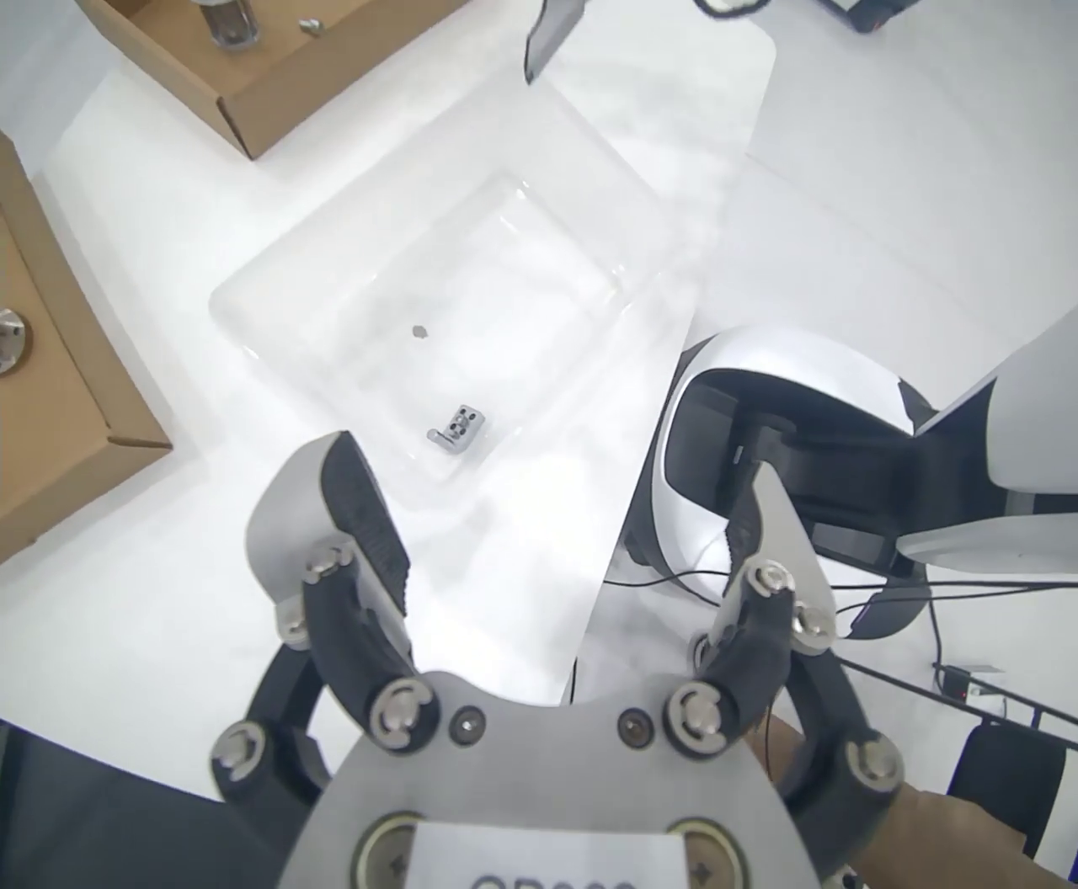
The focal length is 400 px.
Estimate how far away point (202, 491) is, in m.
0.31
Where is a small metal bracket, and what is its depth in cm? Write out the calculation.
Location: (457, 428)
Edge pixels: (440, 446), (476, 411)
Span in the image = √((476 − 440)² + (446 − 411)²) = 50 px
True span ≈ 4.6 cm
Depth = focal length × true span / span in the image = 400 × 4.6 / 50 = 36.8 cm
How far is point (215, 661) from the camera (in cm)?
30.4
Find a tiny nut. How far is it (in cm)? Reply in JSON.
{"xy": [419, 331], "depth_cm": 36.3}
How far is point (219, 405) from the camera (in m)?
0.32
